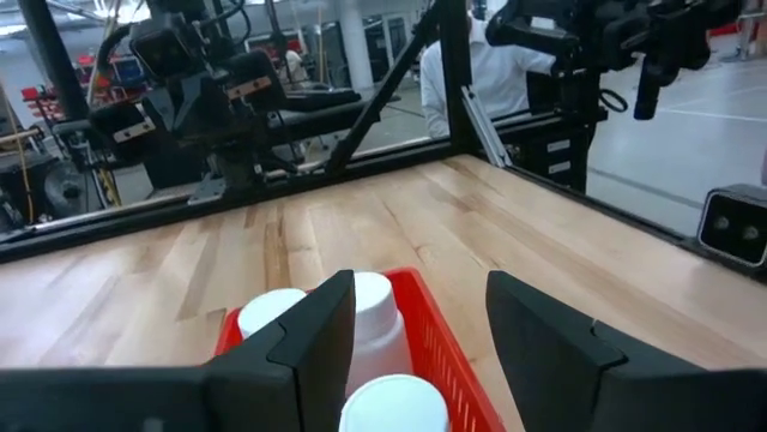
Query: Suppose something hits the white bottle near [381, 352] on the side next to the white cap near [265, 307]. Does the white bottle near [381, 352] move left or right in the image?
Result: Right.
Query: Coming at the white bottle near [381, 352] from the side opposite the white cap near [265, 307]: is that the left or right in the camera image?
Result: Right.
